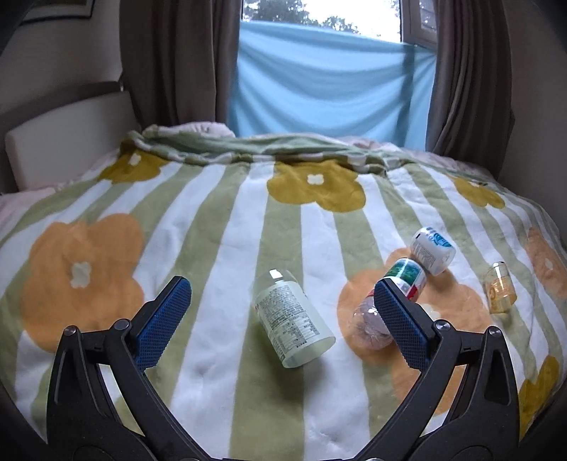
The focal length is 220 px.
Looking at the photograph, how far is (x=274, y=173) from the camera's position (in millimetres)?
566

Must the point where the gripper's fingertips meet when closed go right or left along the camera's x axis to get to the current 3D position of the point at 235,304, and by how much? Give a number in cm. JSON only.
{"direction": "left", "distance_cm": 6.4}

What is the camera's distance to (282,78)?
0.89 metres

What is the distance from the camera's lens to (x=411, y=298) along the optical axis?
21.8 centimetres

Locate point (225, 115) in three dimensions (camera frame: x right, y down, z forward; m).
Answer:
(-0.265, -0.474, 0.902)

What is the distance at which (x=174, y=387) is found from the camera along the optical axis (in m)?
0.16

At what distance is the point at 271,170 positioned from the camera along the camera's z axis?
57.8 centimetres

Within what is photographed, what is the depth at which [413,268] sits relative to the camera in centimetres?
24.8

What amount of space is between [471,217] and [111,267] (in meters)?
0.79

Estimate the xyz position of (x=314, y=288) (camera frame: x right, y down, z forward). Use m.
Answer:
(0.044, 0.100, 0.301)

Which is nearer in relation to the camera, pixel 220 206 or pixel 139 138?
pixel 220 206

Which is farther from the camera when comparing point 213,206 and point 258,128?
point 258,128

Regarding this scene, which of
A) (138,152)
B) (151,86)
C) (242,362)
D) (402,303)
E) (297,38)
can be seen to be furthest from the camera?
(297,38)

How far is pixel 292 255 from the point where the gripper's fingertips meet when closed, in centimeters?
22.3

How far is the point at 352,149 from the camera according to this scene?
62.9 cm

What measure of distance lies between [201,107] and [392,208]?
0.80 m

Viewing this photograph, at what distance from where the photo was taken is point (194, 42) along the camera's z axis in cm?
60.2

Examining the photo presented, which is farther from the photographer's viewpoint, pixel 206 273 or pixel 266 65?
pixel 266 65

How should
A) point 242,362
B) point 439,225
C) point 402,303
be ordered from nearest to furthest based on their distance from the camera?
point 402,303 → point 242,362 → point 439,225

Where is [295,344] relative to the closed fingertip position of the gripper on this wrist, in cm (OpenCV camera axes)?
(1.1, 8.1, 4.8)

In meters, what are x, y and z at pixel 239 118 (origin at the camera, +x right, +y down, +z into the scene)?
(-0.223, -0.502, 1.008)

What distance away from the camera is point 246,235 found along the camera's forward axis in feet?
1.25

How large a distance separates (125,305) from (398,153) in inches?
33.29

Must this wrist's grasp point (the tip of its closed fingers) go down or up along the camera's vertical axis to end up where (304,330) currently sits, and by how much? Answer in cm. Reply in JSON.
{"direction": "down", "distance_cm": 7.1}

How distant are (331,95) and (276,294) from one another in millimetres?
1014

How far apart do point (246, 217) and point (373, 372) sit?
1.103ft

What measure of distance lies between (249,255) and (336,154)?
41.1 cm
